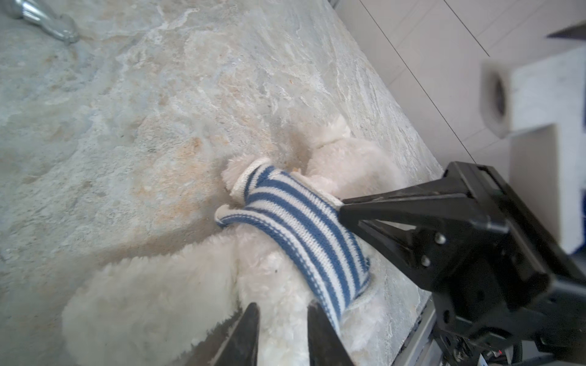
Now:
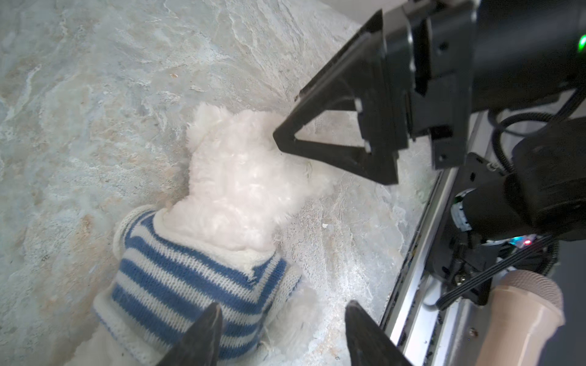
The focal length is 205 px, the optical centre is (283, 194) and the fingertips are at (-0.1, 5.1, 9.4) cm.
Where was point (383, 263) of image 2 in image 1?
[403, 312]
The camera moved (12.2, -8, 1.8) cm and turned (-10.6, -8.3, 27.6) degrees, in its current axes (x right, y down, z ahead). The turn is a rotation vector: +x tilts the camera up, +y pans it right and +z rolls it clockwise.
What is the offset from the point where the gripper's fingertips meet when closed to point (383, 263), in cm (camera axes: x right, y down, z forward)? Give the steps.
In image 1: (403, 312)
Lens distortion: small
Corrected for the turn = (403, 312) rotated by (10.6, 8.3, -27.6) degrees = (473, 200)
Shift in x = 473 - 383 = 90 px
Pixels from centre = 473 - 283 = 190 px
Depth = (focal length · move right - pixels from centre · move ahead) / shift = (205 · 12.2 - 190 · 1.8) / 90 = (2501 - 342) / 90 = 2159 / 90 = 24.0 cm
Right of the camera ≈ 11.9 cm
Down from the camera ≈ 7.6 cm
Offset = (right, down, depth) - fingertips = (11.9, 7.6, 24.0) - (-0.1, 5.1, 9.4) = (12.0, 2.5, 14.6) cm
Would closing now pinch that exact spot? no
